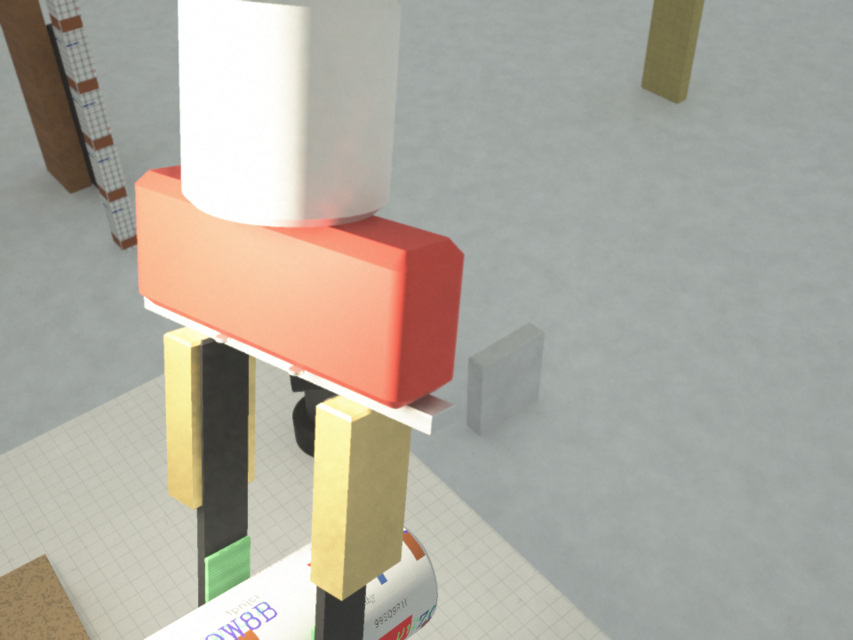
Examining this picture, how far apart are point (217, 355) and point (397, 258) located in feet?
0.332

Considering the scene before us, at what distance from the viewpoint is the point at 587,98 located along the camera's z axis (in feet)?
10.515

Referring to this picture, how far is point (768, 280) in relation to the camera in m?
2.459

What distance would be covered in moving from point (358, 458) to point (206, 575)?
0.106m

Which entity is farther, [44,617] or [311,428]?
[311,428]

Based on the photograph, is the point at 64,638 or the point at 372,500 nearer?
the point at 372,500

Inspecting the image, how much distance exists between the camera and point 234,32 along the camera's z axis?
0.802 ft

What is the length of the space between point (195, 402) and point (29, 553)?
1.949 feet

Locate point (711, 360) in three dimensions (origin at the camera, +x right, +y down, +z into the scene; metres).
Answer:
(0.671, 0.095, 2.237)

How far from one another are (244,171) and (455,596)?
60.1 cm

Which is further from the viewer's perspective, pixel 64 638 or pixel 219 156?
pixel 64 638

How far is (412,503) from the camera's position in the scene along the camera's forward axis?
33.91 inches

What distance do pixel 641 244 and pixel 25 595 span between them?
6.873ft

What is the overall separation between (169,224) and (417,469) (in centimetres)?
61.4

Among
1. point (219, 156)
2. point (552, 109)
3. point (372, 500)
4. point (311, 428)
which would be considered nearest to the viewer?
point (219, 156)

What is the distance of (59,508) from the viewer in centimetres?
86.2

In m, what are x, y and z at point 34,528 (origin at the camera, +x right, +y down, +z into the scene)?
(-0.349, 0.186, 0.846)

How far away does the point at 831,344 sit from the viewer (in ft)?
7.459

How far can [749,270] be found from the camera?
2.491 m

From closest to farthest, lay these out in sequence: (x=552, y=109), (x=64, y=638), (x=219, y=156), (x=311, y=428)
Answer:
(x=219, y=156) → (x=64, y=638) → (x=311, y=428) → (x=552, y=109)

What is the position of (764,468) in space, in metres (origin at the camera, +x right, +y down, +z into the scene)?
(0.709, 0.310, 1.990)

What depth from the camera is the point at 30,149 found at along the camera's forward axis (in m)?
2.995

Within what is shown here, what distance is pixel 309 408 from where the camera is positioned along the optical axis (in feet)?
2.889
